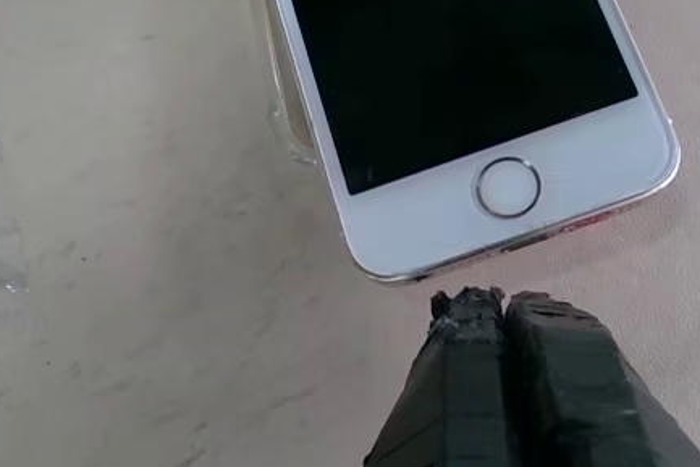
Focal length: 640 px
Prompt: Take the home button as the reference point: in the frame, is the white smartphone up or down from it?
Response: Up

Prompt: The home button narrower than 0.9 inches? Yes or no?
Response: Yes

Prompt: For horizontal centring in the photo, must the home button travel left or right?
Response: Left

